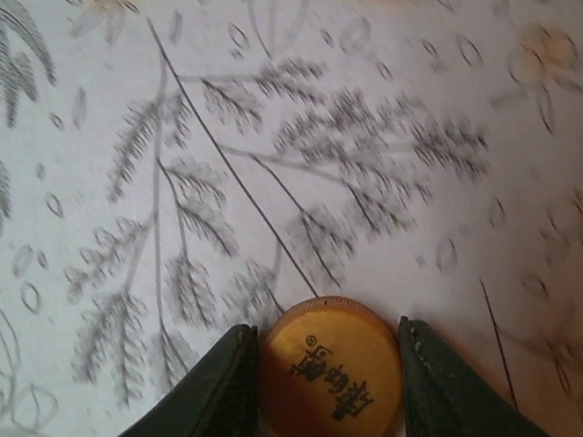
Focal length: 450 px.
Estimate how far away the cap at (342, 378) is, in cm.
9.0
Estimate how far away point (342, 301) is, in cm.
9.7
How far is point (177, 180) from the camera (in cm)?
10.5
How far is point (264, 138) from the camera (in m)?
0.106
